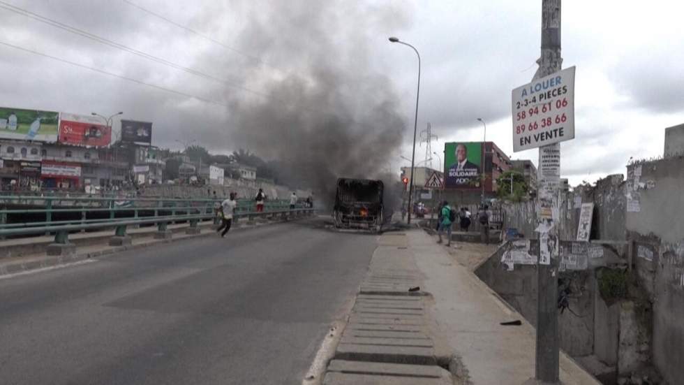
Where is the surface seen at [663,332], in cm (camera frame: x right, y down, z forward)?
(463, 202, 817)

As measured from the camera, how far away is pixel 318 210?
132 ft

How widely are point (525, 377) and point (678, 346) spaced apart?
12.8 feet

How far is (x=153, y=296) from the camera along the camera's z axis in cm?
820

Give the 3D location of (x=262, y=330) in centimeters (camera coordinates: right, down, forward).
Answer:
(-93, 160, 657)

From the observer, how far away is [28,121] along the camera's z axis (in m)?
60.1

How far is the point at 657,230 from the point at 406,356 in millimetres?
5390

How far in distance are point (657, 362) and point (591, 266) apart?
217 centimetres

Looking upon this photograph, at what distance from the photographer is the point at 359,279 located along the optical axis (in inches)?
432

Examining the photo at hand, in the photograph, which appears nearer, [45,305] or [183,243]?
[45,305]

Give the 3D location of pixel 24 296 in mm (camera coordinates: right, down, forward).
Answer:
(-4373, 1430, 7801)

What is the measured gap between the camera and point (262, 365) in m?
5.30

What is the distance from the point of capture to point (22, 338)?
5.69 m

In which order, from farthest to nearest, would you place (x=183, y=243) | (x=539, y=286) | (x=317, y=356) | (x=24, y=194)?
(x=24, y=194) → (x=183, y=243) → (x=317, y=356) → (x=539, y=286)

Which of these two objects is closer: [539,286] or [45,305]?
[539,286]

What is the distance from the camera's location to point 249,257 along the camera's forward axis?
13.5 metres

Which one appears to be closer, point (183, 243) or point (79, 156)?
point (183, 243)

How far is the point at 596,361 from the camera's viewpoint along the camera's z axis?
10.1 metres

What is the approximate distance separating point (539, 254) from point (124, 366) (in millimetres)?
3680

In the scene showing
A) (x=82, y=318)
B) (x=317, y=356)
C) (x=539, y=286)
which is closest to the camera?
(x=539, y=286)

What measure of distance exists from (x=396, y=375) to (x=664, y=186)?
5.84 m

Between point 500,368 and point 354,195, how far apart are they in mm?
22742

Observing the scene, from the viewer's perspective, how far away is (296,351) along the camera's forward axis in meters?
5.77
